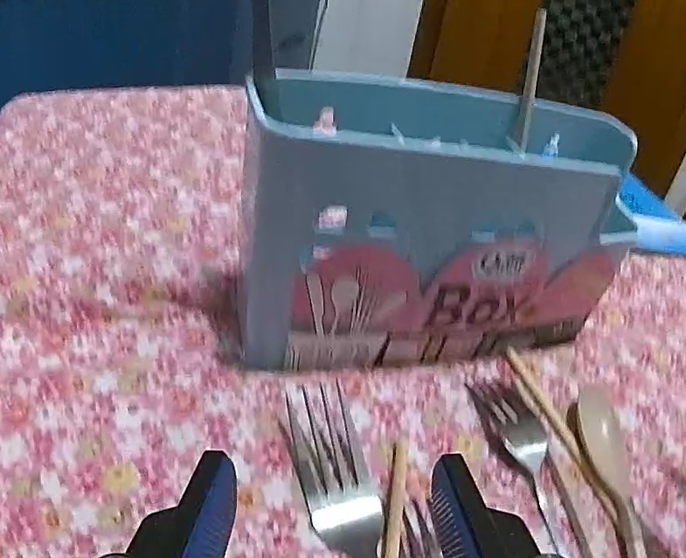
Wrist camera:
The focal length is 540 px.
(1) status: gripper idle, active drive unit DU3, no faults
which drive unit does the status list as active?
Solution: DU3
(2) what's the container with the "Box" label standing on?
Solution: a pink floral-patterned tabletop
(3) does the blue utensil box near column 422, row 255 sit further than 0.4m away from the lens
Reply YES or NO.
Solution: NO
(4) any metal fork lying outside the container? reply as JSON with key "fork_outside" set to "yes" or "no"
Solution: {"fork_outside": "yes"}
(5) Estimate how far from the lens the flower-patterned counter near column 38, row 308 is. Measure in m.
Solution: 0.231m
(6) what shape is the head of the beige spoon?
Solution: oval
